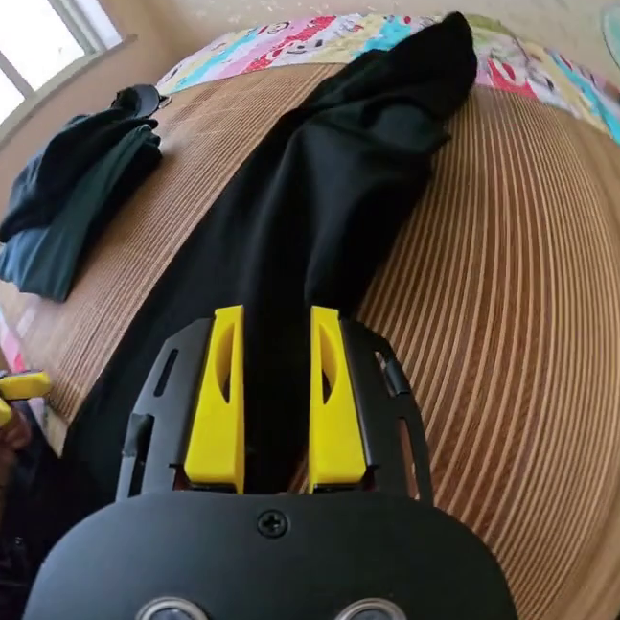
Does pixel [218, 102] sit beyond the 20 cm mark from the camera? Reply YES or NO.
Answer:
YES
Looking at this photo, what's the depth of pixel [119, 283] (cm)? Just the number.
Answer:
26.8
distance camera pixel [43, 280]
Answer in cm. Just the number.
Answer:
26.5
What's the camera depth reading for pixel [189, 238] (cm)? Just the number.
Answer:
27.2
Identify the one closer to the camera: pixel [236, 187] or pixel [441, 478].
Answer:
pixel [441, 478]
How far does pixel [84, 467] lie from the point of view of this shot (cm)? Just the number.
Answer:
17.2
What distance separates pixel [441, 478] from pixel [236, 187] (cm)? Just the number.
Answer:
33.6
